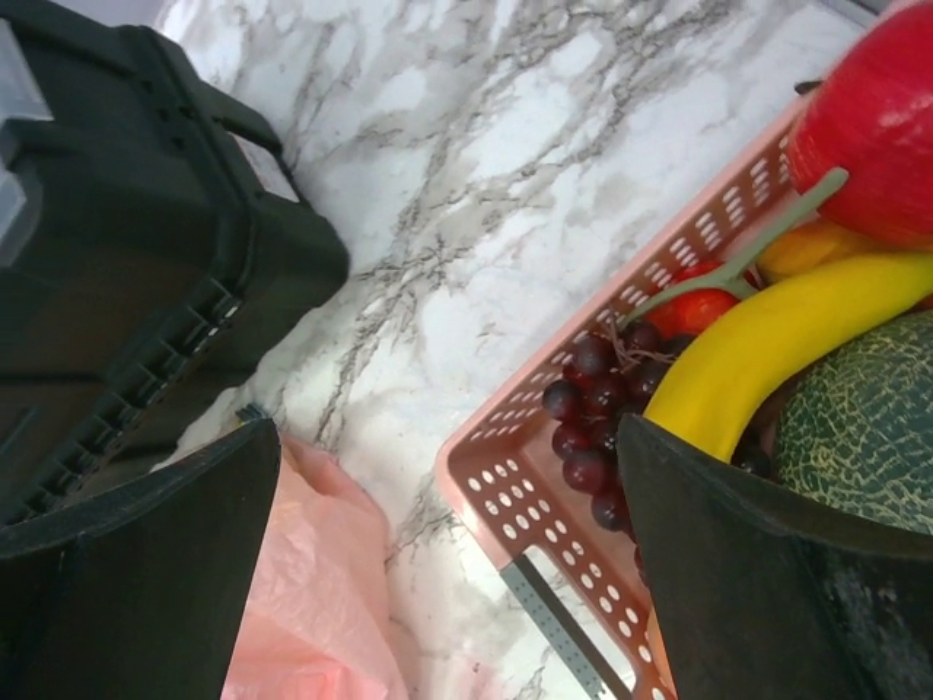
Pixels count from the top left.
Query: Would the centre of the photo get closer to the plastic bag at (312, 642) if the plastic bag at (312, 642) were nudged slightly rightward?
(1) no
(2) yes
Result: 2
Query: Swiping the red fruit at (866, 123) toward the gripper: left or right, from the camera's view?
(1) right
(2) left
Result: 2
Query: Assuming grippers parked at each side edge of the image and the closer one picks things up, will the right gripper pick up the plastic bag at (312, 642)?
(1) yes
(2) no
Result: 2
